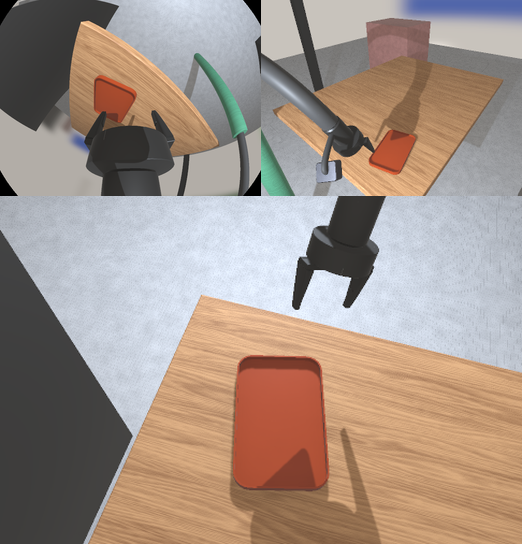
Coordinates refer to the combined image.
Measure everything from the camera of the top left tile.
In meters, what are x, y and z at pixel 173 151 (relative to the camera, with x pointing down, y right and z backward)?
(0.349, 0.280, -0.489)

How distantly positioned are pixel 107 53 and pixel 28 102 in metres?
0.734

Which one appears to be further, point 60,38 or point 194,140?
point 60,38

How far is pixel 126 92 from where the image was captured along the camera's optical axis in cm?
23.2

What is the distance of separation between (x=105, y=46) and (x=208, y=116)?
6.557ft

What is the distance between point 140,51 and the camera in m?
0.974

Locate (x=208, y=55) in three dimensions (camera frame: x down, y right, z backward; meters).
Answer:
(-0.483, 0.880, -0.711)

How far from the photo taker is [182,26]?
24.83 inches

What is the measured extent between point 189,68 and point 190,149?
90.2 cm

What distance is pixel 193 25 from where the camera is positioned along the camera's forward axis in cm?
56.8

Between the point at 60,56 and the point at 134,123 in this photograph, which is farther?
the point at 60,56

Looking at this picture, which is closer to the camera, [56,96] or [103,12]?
[103,12]

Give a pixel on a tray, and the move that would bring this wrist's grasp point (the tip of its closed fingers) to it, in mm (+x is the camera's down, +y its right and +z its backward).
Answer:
(112, 98), offset (-23, -49, -120)

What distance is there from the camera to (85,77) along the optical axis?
0.239m

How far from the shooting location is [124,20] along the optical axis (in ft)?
2.470

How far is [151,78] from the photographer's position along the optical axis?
185 mm

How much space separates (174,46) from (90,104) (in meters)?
0.977

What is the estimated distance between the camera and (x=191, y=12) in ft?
1.568
